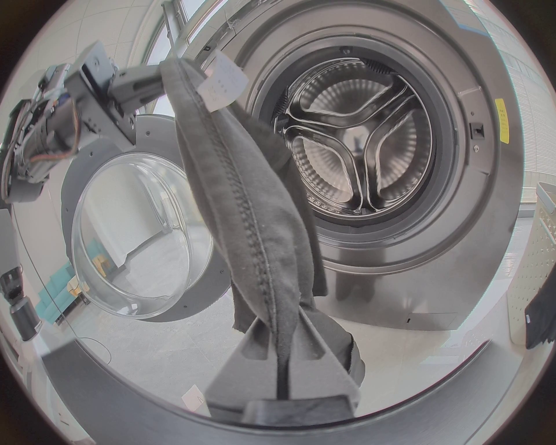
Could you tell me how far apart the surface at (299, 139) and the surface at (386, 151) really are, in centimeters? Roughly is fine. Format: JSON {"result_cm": 29}
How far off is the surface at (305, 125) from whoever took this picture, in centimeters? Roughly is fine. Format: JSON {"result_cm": 45}
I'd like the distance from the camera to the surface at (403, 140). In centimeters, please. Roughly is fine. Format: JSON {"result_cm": 32}
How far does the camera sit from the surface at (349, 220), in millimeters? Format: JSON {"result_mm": 303}
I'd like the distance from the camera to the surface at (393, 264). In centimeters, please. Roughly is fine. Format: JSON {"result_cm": 23}
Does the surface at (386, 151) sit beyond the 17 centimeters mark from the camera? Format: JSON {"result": true}
